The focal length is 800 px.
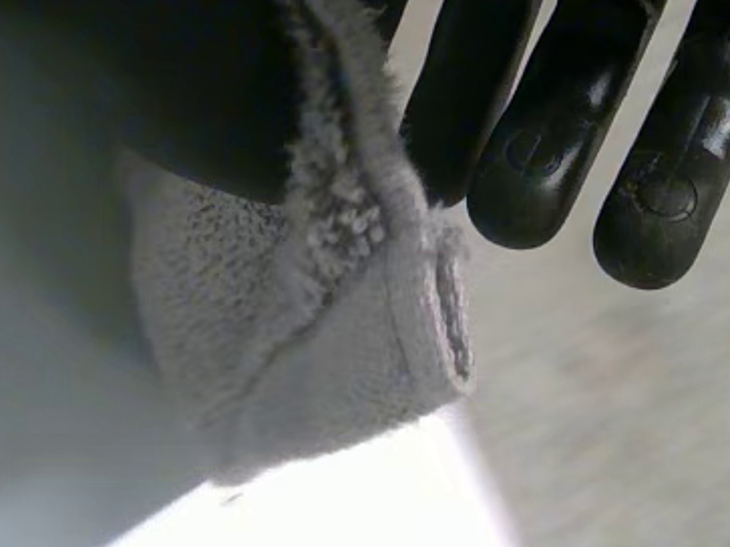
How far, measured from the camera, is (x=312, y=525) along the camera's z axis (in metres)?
0.372

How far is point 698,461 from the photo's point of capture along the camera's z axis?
0.586 m

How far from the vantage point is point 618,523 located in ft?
1.998

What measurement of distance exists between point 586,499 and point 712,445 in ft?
0.346

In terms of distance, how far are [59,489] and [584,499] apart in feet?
1.539

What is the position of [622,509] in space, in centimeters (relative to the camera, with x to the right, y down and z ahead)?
(20.0, 18.4, 60.7)

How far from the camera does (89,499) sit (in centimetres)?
25.5

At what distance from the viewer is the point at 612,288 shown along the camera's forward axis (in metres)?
0.593

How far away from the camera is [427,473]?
1.754 ft

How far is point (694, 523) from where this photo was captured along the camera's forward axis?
1.940 feet

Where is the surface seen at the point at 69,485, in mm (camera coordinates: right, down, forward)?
(-91, 66, 250)

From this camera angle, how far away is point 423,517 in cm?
49.7

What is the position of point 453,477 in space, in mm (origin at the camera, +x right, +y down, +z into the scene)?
(65, 150, 582)

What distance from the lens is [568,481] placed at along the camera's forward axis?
2.029 ft

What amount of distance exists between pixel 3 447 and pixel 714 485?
520 millimetres
